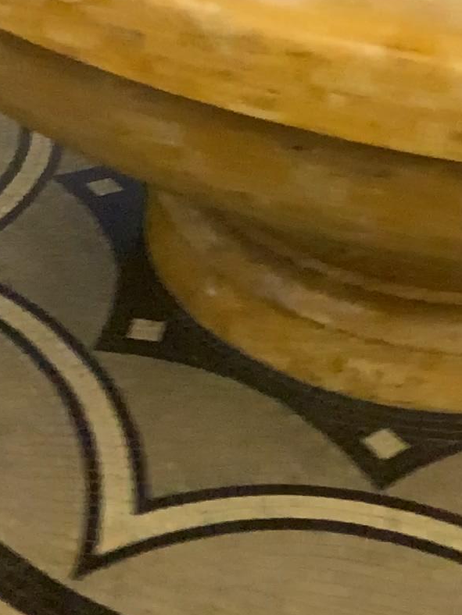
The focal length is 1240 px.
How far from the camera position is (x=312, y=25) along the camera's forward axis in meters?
0.90

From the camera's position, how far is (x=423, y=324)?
1719mm

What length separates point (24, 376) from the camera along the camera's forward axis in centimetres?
174

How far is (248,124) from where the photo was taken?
100cm

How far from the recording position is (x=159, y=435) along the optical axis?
168 centimetres

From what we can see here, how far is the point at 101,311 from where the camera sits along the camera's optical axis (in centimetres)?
186

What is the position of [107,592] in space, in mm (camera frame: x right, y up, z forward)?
(-143, -331, 1458)

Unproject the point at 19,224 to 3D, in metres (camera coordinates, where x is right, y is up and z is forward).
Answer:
(-0.35, 0.14, 2.03)

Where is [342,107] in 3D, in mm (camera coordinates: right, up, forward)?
(83, 150, 919)

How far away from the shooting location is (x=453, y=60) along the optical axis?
2.93 ft

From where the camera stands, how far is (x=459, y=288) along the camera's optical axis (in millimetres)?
1594

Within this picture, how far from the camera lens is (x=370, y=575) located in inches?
59.8
